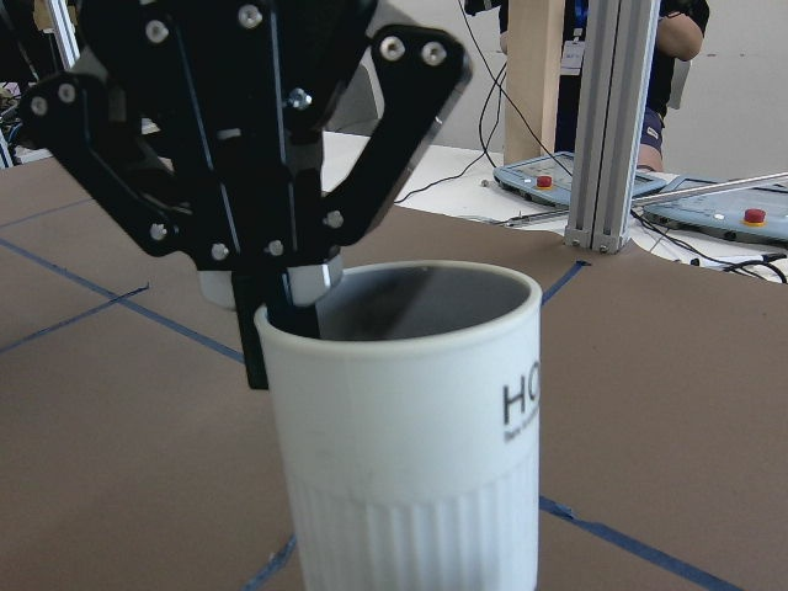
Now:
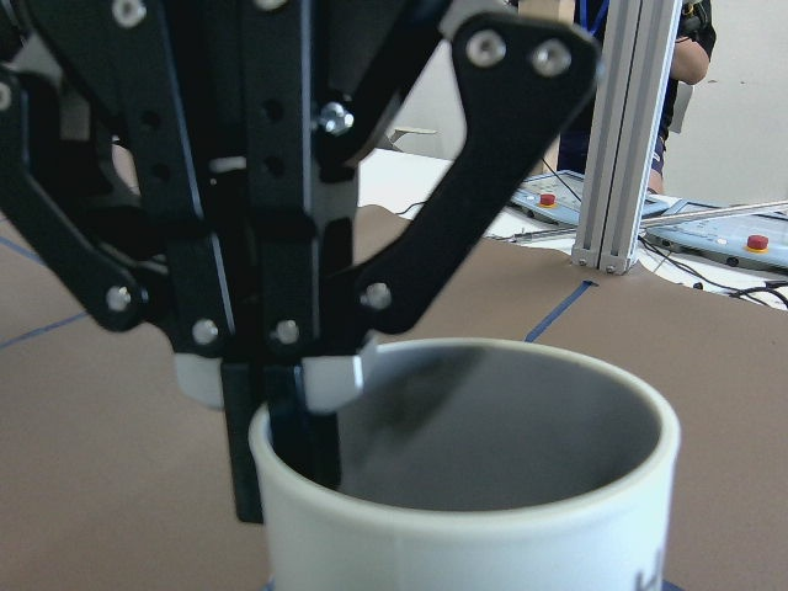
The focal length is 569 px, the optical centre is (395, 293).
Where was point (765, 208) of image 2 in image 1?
[763, 181]
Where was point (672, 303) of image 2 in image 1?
[664, 278]
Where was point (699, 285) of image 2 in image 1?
[696, 261]
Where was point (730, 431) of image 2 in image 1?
[719, 402]
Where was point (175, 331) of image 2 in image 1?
moved
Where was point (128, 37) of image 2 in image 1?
moved
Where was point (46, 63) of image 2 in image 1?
moved
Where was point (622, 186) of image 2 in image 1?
[611, 164]
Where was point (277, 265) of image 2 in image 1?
moved
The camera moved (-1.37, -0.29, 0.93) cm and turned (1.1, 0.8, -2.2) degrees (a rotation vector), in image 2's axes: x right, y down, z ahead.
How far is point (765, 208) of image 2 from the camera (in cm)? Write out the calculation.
Match in image 1: (763, 181)
Lens distortion: small
With the camera's turn undone = (763, 181) rotated by (-1.1, -0.8, 2.2) degrees = (754, 207)
Disparity in x = 754 - 765 = -11 px
Pixels from centre = 754 - 395 = 359 px
Depth = (focal length * move right - pixels from centre * move ahead) / disparity = (569 * (-1.37) - 359 * 0.93) / (-11) = (-779.53 - 333.87) / (-11) = -1113.4 / (-11) = 101.2 cm
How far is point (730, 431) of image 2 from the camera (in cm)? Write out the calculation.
Match in image 1: (719, 402)
Lens distortion: small
With the camera's turn undone = (719, 402) rotated by (-1.1, -0.8, 2.2) degrees = (705, 425)
Disparity in x = 705 - 730 = -25 px
Pixels from centre = 705 - 395 = 310 px
Depth = (focal length * move right - pixels from centre * move ahead) / disparity = (569 * (-1.37) - 310 * 0.93) / (-25) = (-779.53 - 288.3) / (-25) = -1067.83 / (-25) = 42.7 cm
